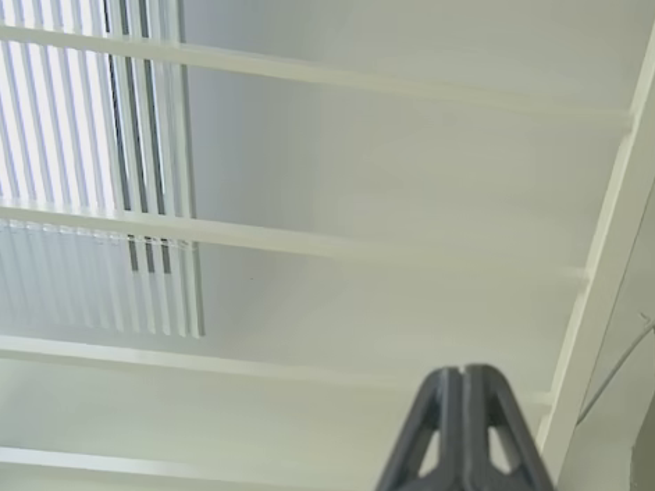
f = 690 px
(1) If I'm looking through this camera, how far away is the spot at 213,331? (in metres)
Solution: 1.136 metres
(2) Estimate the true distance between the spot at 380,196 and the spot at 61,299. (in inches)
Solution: 19.8 inches
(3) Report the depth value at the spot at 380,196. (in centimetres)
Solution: 103.1 centimetres
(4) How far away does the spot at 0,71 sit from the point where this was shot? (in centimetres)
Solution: 88.8 centimetres
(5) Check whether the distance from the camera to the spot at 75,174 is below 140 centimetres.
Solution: Yes
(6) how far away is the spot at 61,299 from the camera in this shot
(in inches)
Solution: 42.9 inches
